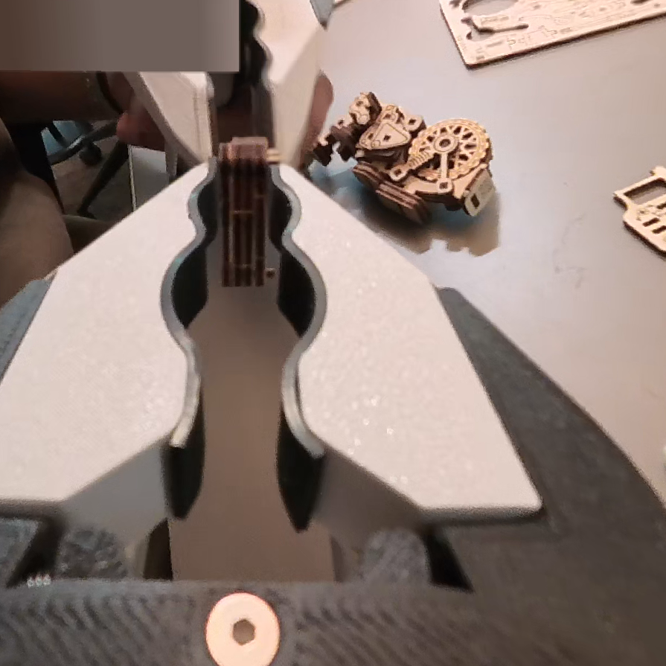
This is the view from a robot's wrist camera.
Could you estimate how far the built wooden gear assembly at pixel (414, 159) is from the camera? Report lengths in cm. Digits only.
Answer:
25.9
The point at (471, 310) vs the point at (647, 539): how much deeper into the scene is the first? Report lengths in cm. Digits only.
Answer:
2.3
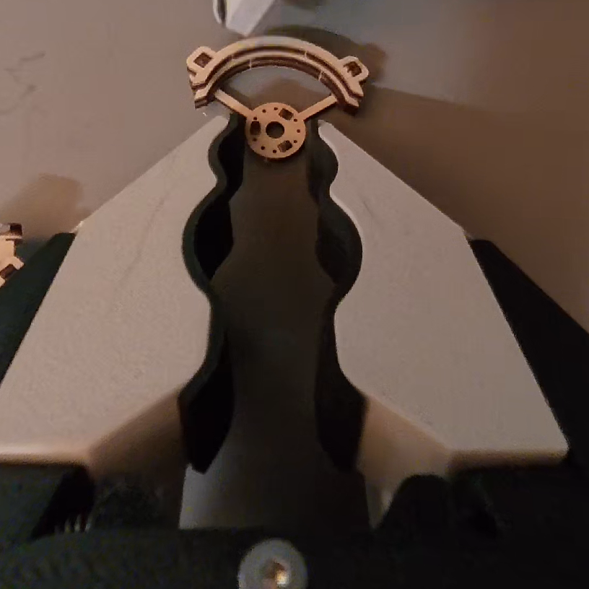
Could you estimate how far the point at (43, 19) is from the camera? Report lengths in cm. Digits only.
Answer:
14.3
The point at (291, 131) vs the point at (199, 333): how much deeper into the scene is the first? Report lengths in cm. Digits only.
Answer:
6.4
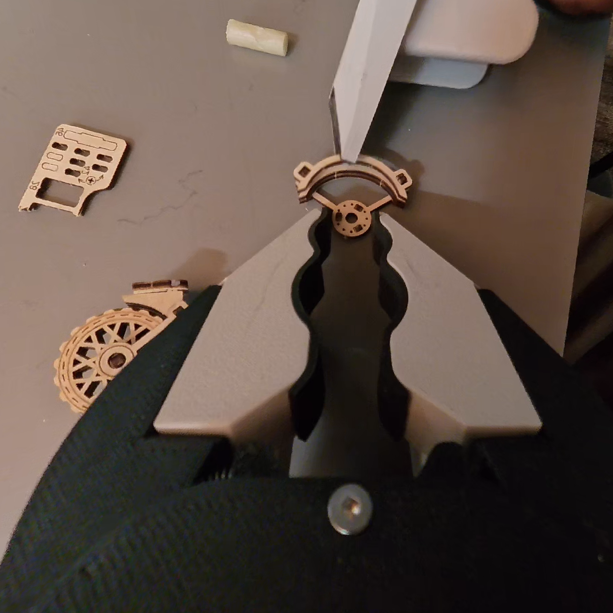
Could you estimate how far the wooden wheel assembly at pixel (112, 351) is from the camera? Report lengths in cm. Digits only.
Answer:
12.7
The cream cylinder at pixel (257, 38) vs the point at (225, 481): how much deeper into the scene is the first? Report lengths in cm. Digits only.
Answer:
9.2
